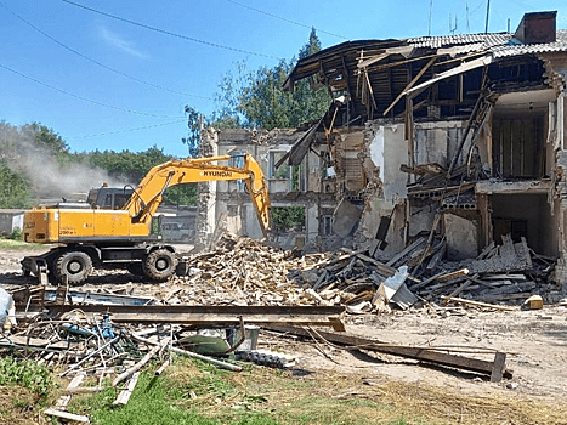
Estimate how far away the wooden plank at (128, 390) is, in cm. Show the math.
Opposite edges: (139, 371), (118, 405)
Actual size ~ 42.0 cm
Size in the image = sqrt((139 - 118)**2 + (405 - 371)**2) = 40 px
Focal length ~ 540 px
Distance from the camera = focal length * actual size / size in the image = 540 * 42.0 / 40 = 567.0 cm
